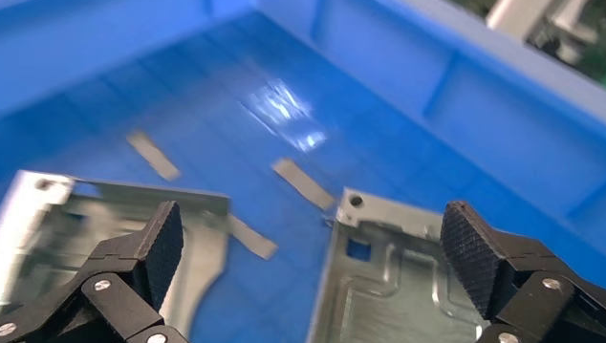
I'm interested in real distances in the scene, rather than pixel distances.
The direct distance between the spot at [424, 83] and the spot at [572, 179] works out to 5 in.
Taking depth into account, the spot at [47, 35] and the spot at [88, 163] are 3 in apart.
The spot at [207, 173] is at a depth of 11 in.
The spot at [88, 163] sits 10 in from the camera.
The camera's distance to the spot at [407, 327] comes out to 9 in.
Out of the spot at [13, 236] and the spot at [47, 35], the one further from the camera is the spot at [47, 35].
